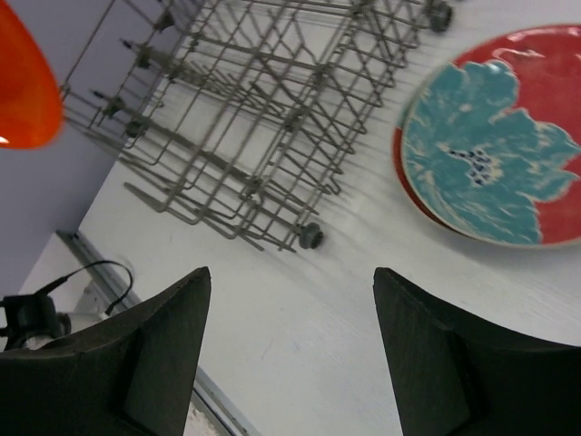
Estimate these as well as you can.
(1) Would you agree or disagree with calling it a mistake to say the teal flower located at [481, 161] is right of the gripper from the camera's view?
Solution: Disagree.
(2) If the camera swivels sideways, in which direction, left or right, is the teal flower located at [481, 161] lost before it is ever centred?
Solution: Left.
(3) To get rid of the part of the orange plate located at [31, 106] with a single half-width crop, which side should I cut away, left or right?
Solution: Left.
